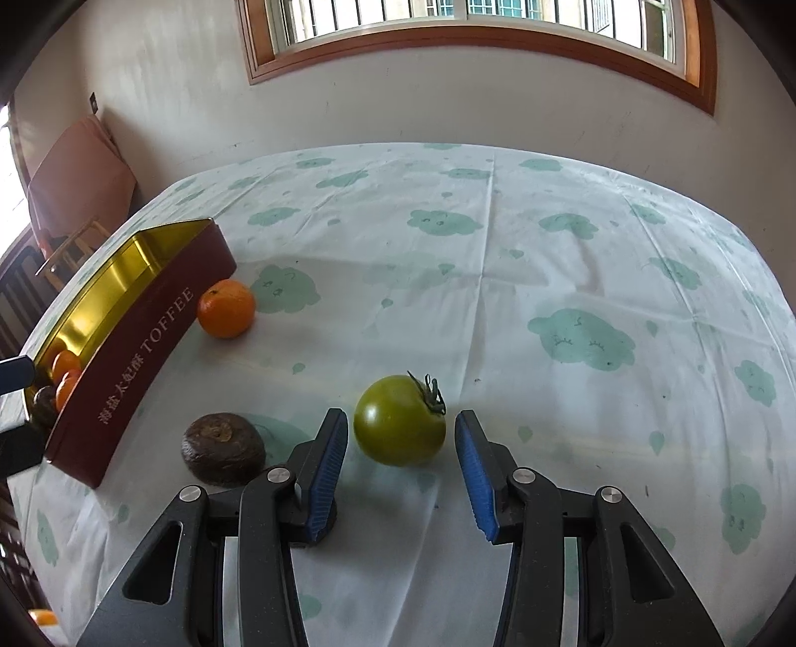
- If the tomato at pixel 399,416 and the brown kiwi-like fruit at pixel 222,448 were both pushed rightward across the camera's view, which of the brown kiwi-like fruit at pixel 222,448 or the tomato at pixel 399,416 would be in the lead?
= the tomato
- Would turning the camera right reduce the error in centring the brown kiwi-like fruit at pixel 222,448?
= no
